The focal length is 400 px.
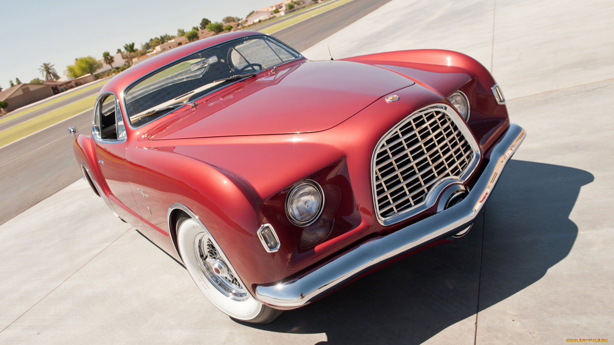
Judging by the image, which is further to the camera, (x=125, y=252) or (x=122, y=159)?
(x=125, y=252)

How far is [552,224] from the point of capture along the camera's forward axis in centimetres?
250

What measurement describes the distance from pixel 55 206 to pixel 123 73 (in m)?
2.91

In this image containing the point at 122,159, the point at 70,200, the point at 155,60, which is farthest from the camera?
the point at 70,200

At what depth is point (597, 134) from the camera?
11.0 ft

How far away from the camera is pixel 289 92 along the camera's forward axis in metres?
2.59

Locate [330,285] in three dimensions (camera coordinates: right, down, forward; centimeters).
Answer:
(11, 51, 181)

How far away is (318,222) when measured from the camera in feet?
6.32

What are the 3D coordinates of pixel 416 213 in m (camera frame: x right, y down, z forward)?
(0.55, 0.21, 2.02)

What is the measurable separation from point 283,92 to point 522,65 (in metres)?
4.51

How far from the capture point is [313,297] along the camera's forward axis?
5.94 ft

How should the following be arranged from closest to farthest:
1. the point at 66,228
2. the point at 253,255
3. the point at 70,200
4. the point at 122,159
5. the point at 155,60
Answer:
the point at 253,255 < the point at 122,159 < the point at 155,60 < the point at 66,228 < the point at 70,200

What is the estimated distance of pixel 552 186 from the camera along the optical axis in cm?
291

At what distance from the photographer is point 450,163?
2.21m

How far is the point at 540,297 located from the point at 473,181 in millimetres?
676

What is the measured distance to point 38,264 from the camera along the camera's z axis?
3.88m

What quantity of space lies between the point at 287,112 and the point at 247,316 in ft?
3.84

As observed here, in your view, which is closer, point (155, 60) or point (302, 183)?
point (302, 183)

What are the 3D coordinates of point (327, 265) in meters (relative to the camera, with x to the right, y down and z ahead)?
(0.10, 0.43, 1.85)

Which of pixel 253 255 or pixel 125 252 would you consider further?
pixel 125 252

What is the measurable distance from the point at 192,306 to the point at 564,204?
257 cm

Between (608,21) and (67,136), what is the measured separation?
42.5 feet

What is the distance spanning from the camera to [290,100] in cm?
245
